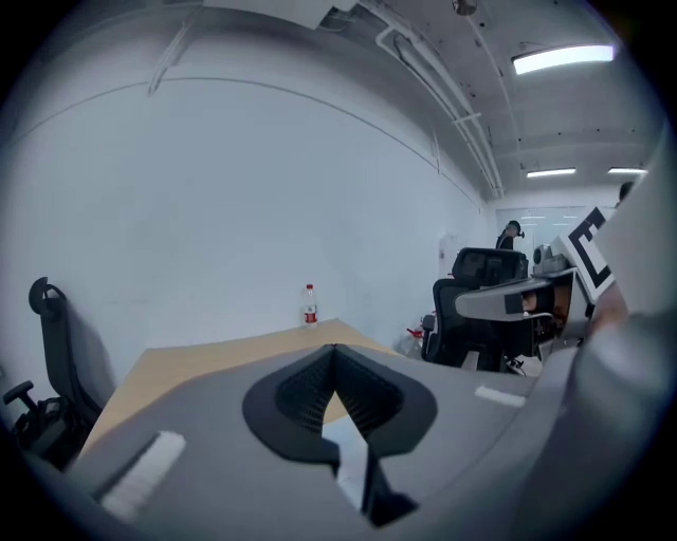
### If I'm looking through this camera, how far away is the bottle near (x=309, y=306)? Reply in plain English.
0.769 metres or so.

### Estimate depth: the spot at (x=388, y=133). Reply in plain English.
It's about 1.097 metres away.

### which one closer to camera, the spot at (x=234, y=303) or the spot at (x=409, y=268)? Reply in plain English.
That's the spot at (x=234, y=303).

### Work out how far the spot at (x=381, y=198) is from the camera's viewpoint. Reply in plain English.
About 1.072 metres from the camera.

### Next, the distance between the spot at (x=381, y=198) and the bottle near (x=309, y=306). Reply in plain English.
About 0.887 metres, straight-line.

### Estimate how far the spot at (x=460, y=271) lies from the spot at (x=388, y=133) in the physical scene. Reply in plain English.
Straight line: 1.263 metres.

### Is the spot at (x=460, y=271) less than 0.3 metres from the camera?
no

